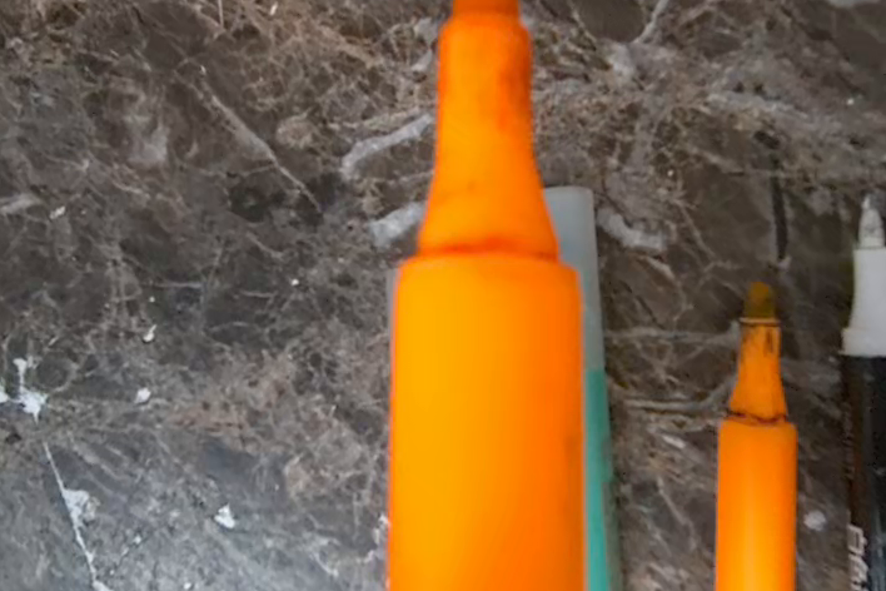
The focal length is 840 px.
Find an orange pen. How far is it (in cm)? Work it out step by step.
Location: (484, 487)
Edge pixels: (389, 480), (583, 480)
Size in the image = 583 − 389 = 194 px
Actual size ≈ 1.5 cm
Distance from the camera = focal length × actual size ÷ size in the image = 840 × 1.5 ÷ 194 = 6.5 cm
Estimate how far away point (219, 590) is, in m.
0.194
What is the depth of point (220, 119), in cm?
19.9
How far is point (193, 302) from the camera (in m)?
0.198
